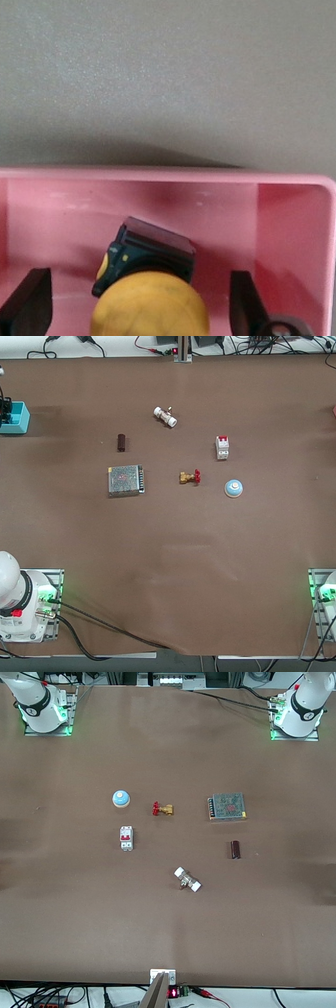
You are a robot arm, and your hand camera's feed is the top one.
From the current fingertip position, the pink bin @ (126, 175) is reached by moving 0 cm to the left, 5 cm up and 2 cm back.
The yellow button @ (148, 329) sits 4 cm from the gripper's fingertips.
